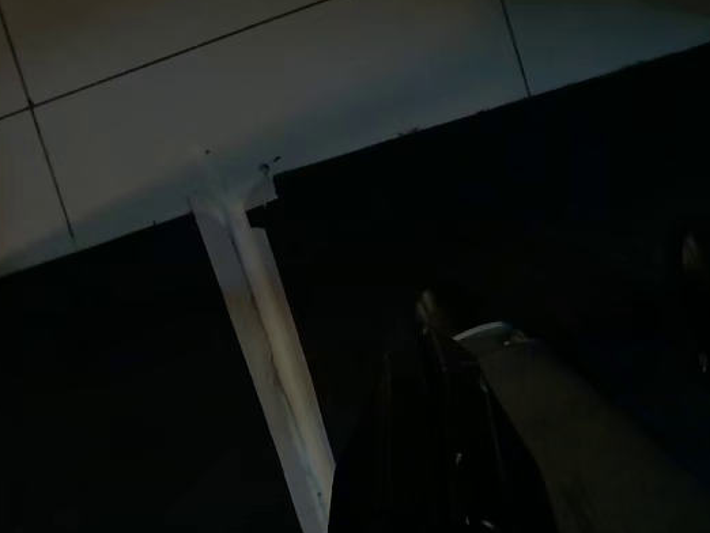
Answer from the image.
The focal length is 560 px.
From the viewpoint of this shot, is the surface at 348,321 under 100 centimeters away?
1. Yes
2. No
1. Yes
Now determine: the surface at 388,452 or the surface at 147,94, which is farther from the camera?
1. the surface at 388,452
2. the surface at 147,94
2. the surface at 147,94
Could you estimate how far the surface at 229,269 is from the camera?
1. 33.3 centimeters
2. 62.0 centimeters
3. 115.5 centimeters
4. 215.0 centimeters
2. 62.0 centimeters
From the surface at 347,67, how far is the surface at 147,94?
1. 15.4 centimeters
2. 22.4 centimeters
3. 10.6 centimeters
4. 32.7 centimeters
2. 22.4 centimeters
distance the surface at 229,269 and the surface at 615,60
1. 47.9 centimeters
2. 18.3 centimeters
3. 29.6 centimeters
1. 47.9 centimeters
